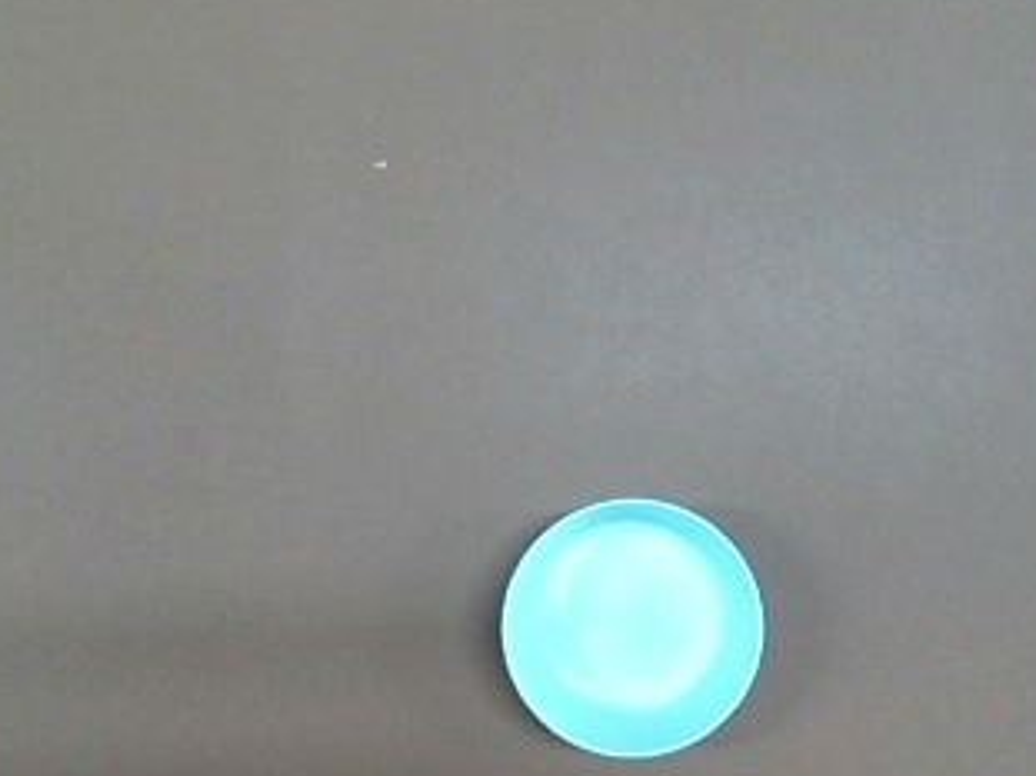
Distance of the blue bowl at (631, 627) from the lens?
~62.8 centimetres
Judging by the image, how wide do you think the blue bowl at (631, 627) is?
~12.5 centimetres
